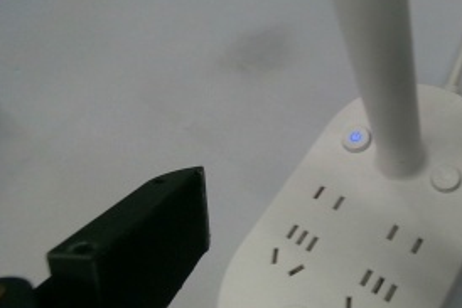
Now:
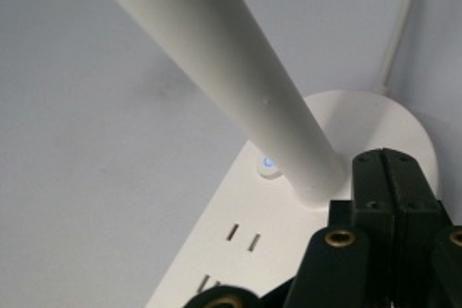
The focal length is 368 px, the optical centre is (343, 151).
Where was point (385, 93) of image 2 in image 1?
[457, 92]
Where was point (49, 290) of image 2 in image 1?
hidden
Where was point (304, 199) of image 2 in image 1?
[385, 172]
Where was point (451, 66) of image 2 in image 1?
out of view
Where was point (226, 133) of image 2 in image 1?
[303, 110]
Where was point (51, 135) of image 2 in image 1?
[136, 92]
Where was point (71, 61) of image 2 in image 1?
[154, 27]
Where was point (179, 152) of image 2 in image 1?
[258, 121]
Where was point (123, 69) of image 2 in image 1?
[205, 41]
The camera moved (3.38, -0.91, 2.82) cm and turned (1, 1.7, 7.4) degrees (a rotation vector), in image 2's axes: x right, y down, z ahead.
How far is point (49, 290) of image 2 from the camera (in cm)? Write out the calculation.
In image 1: hidden, so can't triangulate
Depth by eye ~ 21.4 cm
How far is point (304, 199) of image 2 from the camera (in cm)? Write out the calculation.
In image 1: (385, 172)
Lens distortion: small
Corrected for the turn = (385, 172) rotated by (-1, -1.7, -7.4) degrees = (377, 173)
Disparity in x = 377 - 304 = 73 px
Pixels from centre = 377 - 343 = 34 px
Depth = (focal length * move right - pixels from centre * move ahead) / disparity = (368 * 3.38 - 34 * 2.82) / 73 = (1243.84 - 95.88) / 73 = 1147.96 / 73 = 15.7 cm
